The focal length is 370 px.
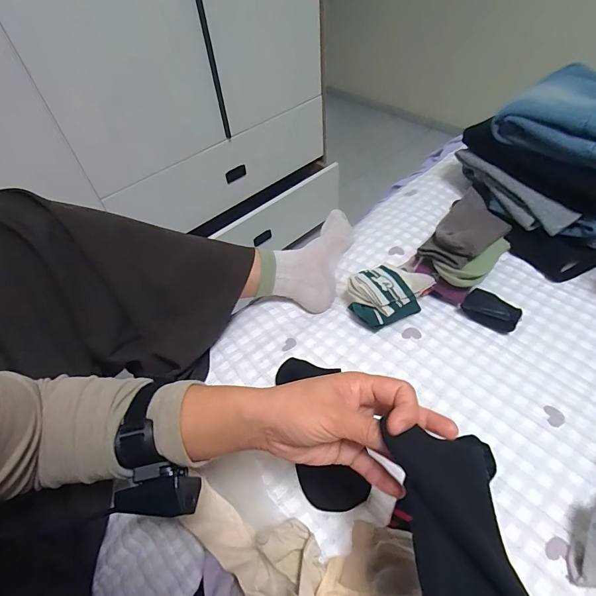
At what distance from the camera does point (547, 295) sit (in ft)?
1.86

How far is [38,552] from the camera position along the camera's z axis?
1.143ft

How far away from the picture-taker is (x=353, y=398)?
28.6cm

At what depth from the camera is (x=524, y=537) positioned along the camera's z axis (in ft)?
1.22

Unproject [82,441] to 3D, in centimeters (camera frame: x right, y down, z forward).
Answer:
(-17.7, 11.8, 30.4)

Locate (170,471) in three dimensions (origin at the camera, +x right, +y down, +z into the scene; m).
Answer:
(-0.108, 0.147, 0.313)

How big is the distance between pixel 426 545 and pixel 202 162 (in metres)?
1.05

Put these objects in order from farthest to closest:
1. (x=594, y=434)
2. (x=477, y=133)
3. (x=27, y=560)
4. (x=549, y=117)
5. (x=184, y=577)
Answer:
(x=477, y=133) → (x=549, y=117) → (x=594, y=434) → (x=184, y=577) → (x=27, y=560)

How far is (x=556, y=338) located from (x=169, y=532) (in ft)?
1.81

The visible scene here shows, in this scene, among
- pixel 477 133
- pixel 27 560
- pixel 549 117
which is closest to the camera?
pixel 27 560

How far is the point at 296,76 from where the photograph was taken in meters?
1.08

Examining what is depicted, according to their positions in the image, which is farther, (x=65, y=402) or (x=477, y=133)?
(x=477, y=133)

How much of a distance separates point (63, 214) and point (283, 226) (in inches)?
34.13

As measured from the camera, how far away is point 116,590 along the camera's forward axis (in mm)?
394

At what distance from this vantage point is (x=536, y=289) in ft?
1.90

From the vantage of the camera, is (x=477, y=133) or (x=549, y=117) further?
(x=477, y=133)

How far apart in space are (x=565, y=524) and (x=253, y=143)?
109.4 cm

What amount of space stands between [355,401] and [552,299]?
444mm

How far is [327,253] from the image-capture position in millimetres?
624

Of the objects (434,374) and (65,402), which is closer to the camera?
(65,402)

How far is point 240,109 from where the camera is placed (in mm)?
1097

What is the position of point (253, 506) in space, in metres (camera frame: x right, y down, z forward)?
(-0.048, 0.225, 0.399)

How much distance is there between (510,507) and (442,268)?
0.988ft
